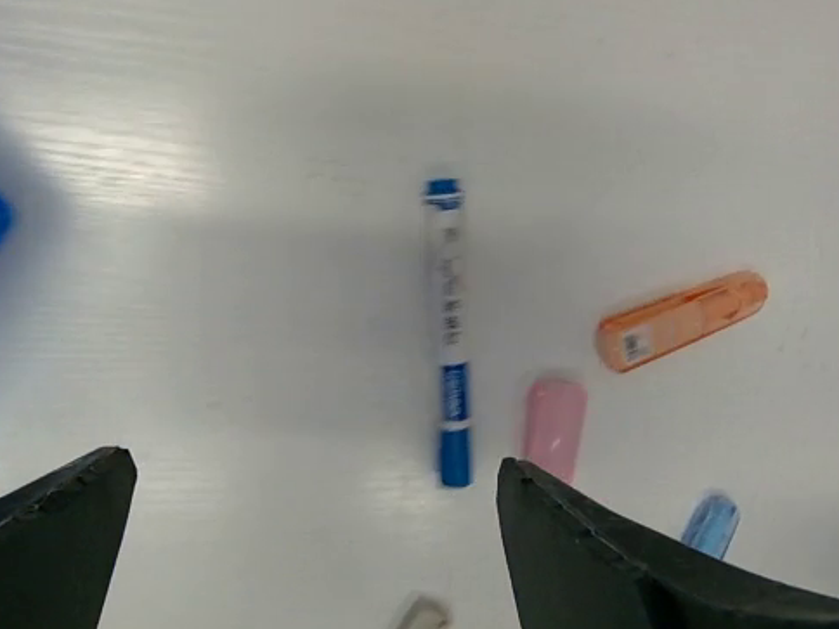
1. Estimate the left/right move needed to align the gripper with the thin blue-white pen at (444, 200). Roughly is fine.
It's 5 centimetres right.
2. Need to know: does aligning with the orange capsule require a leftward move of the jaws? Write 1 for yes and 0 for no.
0
